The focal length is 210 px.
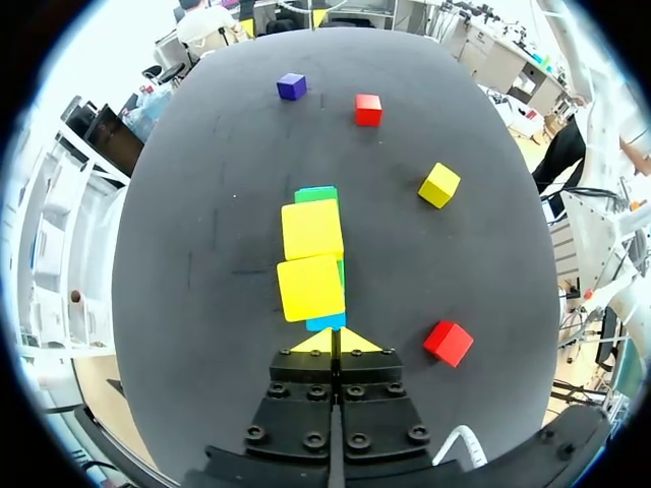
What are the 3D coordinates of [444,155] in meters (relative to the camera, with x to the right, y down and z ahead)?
(0.139, -0.120, 0.230)

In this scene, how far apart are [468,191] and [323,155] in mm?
179

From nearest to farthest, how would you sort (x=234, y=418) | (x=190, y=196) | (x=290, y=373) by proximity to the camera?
1. (x=290, y=373)
2. (x=234, y=418)
3. (x=190, y=196)

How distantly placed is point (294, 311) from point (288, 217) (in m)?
0.051

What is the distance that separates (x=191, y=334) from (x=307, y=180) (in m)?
0.211

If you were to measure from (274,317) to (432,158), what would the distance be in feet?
0.831

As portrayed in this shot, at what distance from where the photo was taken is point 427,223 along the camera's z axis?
0.207 metres

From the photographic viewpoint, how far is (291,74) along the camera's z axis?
231 millimetres

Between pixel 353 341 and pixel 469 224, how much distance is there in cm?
19.6

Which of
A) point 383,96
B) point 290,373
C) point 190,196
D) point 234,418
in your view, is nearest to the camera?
point 290,373

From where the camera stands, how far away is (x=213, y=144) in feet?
0.778

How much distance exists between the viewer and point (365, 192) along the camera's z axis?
0.707 feet

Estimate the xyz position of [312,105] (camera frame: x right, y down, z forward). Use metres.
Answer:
(-0.031, -0.201, 0.250)

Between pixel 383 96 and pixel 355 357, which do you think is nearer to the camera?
pixel 355 357

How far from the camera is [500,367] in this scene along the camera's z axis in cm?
16.5

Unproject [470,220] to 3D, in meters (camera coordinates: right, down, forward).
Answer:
(0.155, -0.033, 0.209)

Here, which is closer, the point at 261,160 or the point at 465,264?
the point at 465,264

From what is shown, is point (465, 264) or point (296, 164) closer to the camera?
point (465, 264)

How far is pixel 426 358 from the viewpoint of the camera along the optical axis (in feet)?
0.574

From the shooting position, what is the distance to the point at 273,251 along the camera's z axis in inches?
7.92

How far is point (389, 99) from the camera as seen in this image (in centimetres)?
25.5

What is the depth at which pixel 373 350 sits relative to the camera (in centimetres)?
8.6

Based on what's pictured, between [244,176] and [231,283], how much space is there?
0.121m
